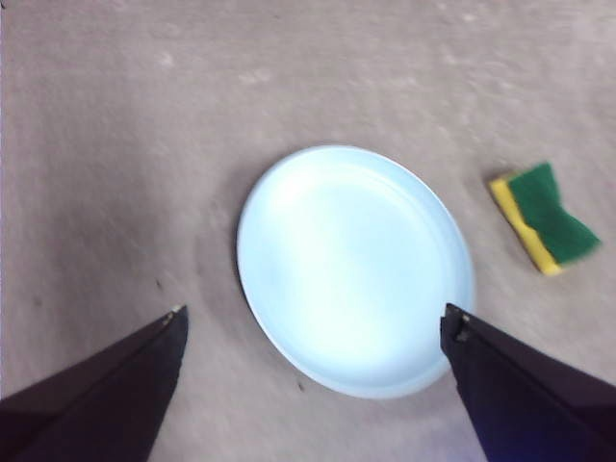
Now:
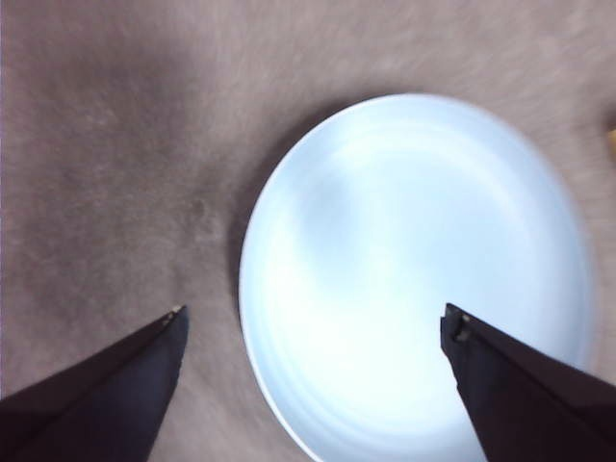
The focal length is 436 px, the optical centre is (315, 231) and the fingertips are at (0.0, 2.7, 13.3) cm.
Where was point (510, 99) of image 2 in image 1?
[419, 161]
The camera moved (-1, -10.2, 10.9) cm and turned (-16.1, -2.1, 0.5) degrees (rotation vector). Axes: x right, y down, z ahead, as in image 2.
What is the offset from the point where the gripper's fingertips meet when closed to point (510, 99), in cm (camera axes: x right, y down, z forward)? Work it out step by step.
Match in image 1: (419, 161)
Lens distortion: small
Without the rotation = (419, 161) rotated by (16.1, 2.1, -0.5) degrees = (445, 23)
Disparity in y = 23 - 99 = -76 px
Pixels from centre = 23 - 231 = -208 px
Depth = (focal length · move down - pixels from centre · move ahead) / disparity = (436 · (-10.2) - (-208) · 10.9) / (-76) = (-4447.2 - (-2267.2)) / (-76) = -2180 / (-76) = 28.7 cm
Right of the camera ≈ 12.7 cm
Down from the camera ≈ -8.6 cm
From the fingertips = (right, down, depth) - fingertips = (12.7, -8.6, 28.7) - (0.0, 2.7, 13.3) = (12.7, -11.3, 15.4) cm
If I closed now, would that point be between the fingertips? no
